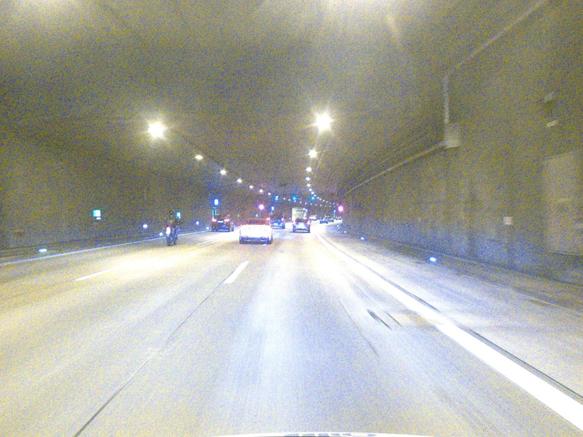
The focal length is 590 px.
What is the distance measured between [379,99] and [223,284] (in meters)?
10.9

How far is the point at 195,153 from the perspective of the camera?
33729mm

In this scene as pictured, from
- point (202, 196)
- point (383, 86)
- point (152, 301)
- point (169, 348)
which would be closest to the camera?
point (169, 348)

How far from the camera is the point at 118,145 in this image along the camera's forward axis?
97.3ft

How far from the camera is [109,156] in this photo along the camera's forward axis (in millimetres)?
32092

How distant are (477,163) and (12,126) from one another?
640 inches

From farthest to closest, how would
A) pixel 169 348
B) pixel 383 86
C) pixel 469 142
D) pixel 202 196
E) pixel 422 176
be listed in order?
pixel 202 196, pixel 422 176, pixel 383 86, pixel 469 142, pixel 169 348

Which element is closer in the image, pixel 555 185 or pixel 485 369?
pixel 485 369

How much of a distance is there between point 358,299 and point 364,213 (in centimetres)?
3820

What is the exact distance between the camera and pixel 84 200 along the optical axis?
96.1 ft

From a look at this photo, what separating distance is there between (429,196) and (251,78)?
29.3ft

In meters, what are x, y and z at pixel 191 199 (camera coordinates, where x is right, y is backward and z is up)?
(-9.86, -58.06, 1.75)

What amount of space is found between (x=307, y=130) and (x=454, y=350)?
1970cm

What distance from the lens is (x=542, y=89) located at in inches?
535

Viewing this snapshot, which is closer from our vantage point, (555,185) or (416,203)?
(555,185)

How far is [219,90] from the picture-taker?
21367mm

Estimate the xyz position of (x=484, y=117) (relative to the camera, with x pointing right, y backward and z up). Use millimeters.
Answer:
(5786, -17562, 2890)

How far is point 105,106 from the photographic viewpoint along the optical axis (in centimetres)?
2140

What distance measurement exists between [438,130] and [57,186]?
648 inches

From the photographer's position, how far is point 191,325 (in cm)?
828

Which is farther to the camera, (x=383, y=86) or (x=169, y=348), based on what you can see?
(x=383, y=86)

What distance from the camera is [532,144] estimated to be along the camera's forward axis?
14.2 meters

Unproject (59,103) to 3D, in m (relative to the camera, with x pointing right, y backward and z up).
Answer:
(-8.40, -21.37, 3.95)
